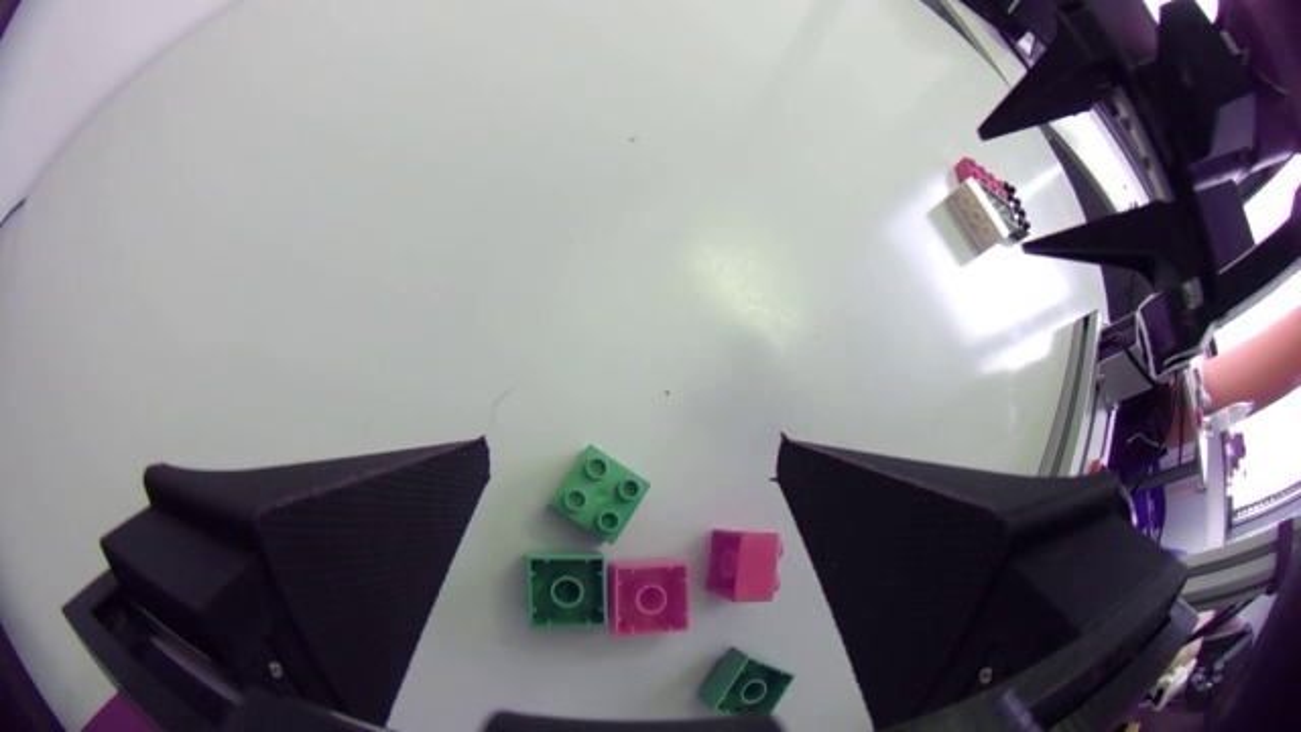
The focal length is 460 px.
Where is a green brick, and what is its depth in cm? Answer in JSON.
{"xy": [598, 497], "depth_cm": 18.0}
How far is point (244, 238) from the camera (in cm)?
19.8
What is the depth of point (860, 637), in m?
0.07
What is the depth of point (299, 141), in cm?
22.7
